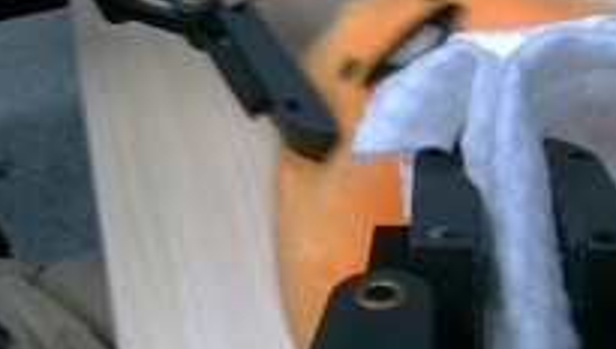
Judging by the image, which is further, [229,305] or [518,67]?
[229,305]

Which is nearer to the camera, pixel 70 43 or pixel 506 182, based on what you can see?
pixel 506 182

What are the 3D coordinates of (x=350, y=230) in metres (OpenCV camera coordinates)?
(0.007, 0.009, 0.109)

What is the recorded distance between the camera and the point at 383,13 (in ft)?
0.484

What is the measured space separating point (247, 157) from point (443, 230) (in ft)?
0.636

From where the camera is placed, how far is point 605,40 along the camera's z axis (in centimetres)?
8.8

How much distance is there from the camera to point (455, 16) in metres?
0.140

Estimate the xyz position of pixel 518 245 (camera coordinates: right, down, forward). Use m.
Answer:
(0.026, 0.009, 0.079)

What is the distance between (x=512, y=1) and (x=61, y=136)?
4.152 ft

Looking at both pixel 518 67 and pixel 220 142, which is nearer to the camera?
pixel 518 67

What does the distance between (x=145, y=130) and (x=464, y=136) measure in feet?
0.711

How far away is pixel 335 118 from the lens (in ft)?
0.461

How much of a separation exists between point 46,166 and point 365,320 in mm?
1288

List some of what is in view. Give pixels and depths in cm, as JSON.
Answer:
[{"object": "white wipe", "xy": [527, 142], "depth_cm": 8.6}]

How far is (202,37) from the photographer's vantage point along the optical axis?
0.159 metres

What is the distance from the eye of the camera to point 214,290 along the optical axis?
0.763ft

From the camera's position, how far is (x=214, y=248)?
0.244 m

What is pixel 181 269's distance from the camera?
0.242m
